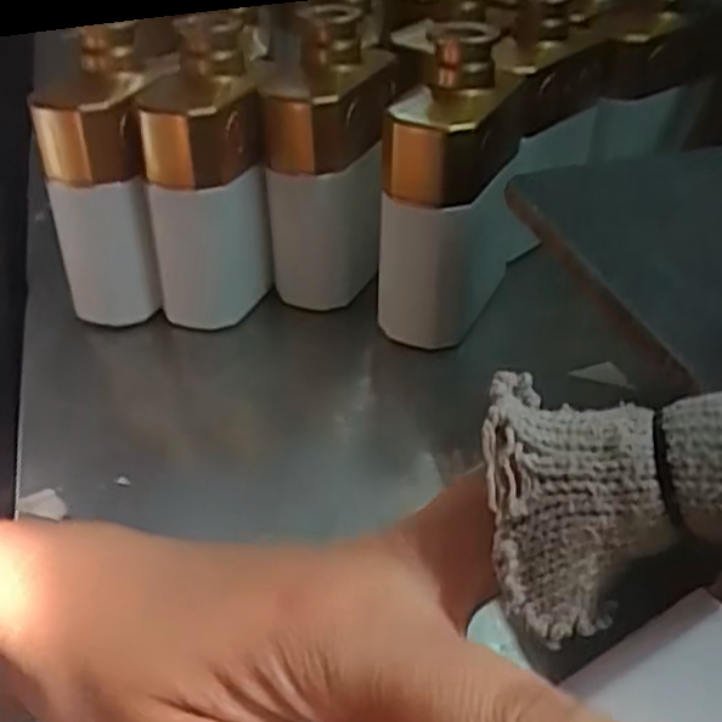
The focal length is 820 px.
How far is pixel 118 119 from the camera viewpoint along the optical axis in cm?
42.6

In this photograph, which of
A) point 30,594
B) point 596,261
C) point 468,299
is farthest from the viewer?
point 468,299

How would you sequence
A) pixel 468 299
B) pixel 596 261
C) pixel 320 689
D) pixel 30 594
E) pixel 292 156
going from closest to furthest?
pixel 320 689 < pixel 30 594 < pixel 292 156 < pixel 596 261 < pixel 468 299

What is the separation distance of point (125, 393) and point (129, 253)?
92 mm

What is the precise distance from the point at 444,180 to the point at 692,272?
0.605 feet

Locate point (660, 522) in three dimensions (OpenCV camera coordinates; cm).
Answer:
(4.8, 2.6, 13.2)

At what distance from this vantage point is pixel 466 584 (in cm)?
14.7

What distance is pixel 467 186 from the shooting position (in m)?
0.433

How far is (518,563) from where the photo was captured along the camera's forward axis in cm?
13.7

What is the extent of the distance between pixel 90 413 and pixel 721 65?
0.438 metres

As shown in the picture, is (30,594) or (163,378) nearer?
(30,594)

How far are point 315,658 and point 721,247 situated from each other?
1.420 feet

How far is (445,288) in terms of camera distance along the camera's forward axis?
0.506 meters

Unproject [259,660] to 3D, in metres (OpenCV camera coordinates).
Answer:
(-0.017, 0.050, 0.138)

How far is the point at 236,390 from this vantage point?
18.71 inches

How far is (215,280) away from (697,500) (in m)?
0.362

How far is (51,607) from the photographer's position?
178 mm

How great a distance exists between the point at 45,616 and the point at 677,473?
133mm

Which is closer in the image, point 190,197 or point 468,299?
point 190,197

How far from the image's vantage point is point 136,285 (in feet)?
1.549

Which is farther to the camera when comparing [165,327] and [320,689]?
[165,327]

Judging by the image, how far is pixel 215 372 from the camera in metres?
0.478

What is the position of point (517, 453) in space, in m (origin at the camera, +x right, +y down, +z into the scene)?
(0.027, 0.016, 0.139)
